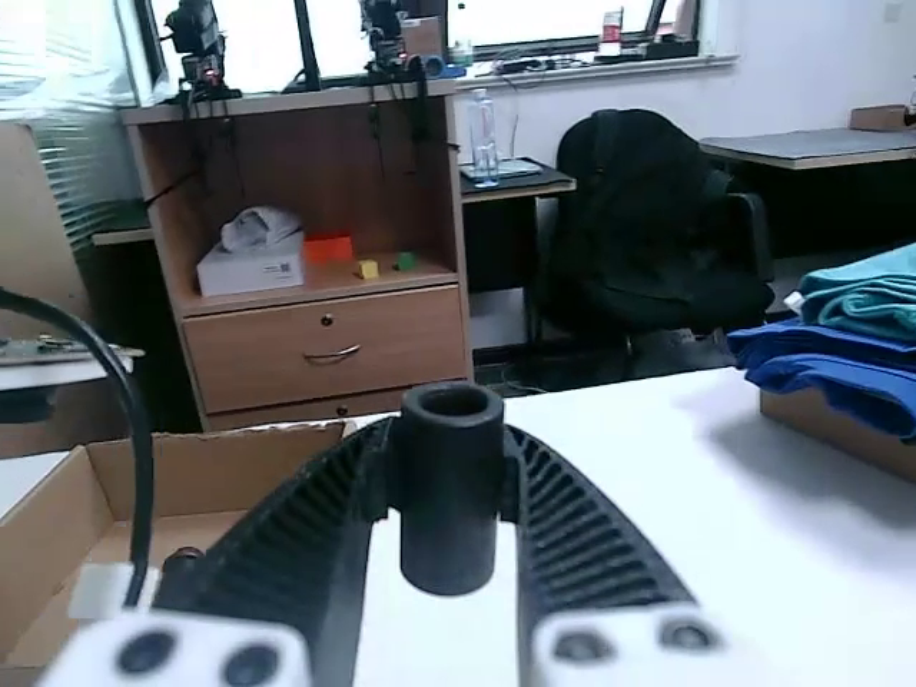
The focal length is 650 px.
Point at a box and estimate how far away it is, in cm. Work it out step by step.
Position in the image: (272, 268)
Edge pixels: (198, 271), (301, 258)
Span in the image = √((301 − 198)² + (271 − 258)²) = 104 px
Real span ≈ 15.3 cm
Distance from the camera = focal length × real span ÷ span in the image = 650 × 15.3 ÷ 104 = 95.6 cm
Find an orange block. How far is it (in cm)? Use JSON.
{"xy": [322, 249], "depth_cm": 111.1}
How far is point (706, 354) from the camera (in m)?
1.464
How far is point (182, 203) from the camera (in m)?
0.980
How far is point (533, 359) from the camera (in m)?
1.607
